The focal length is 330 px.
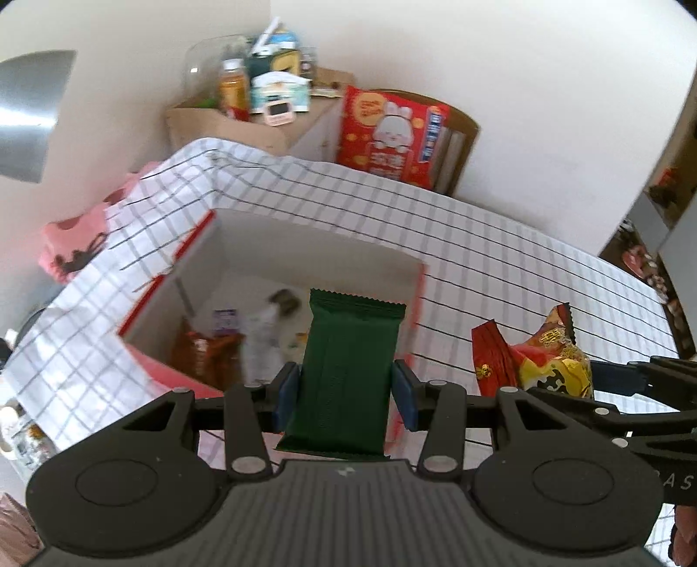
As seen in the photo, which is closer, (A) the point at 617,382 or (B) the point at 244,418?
(B) the point at 244,418

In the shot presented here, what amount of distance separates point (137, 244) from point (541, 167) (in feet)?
4.24

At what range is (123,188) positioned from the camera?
1.829ft

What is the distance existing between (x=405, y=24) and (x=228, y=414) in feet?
3.88

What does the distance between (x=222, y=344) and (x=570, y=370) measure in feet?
1.02

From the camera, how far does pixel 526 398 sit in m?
0.08

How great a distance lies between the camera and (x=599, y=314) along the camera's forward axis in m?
0.48

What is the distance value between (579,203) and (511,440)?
4.671ft

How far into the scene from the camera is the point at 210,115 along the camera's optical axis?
611mm

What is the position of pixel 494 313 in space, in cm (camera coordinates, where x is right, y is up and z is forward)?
(22.5, -3.5, 45.5)

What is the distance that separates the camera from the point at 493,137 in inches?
39.74

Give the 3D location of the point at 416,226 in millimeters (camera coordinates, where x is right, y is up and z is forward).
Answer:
(126, 112, 557)

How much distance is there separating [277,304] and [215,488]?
14.00 inches

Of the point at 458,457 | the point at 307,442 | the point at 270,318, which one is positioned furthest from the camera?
the point at 270,318

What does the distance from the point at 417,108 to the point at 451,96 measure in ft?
0.52

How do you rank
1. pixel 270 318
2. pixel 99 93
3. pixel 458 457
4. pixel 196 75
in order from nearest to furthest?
1. pixel 458 457
2. pixel 270 318
3. pixel 99 93
4. pixel 196 75

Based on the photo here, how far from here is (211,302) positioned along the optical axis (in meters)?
0.42

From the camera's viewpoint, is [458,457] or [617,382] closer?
[458,457]

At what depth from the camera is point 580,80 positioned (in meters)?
0.71

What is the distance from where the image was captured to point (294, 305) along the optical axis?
1.348 feet

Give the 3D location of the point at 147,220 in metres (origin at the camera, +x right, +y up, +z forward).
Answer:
(-0.332, 0.119, 0.470)

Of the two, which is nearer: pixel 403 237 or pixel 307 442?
pixel 307 442

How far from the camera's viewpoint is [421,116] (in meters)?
0.94
